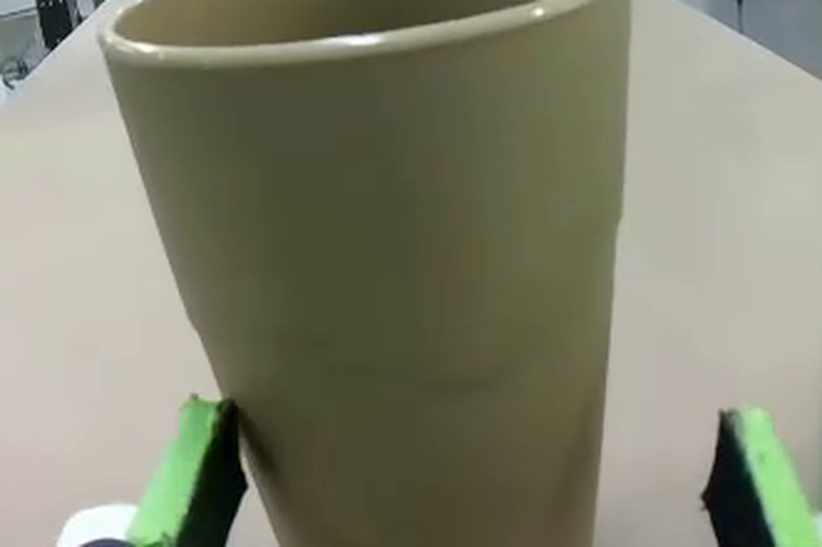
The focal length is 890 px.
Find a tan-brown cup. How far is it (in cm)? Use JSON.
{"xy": [376, 130], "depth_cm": 11.3}
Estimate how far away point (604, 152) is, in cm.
13.5
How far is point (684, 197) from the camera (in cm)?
42.0
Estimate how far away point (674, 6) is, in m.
0.752
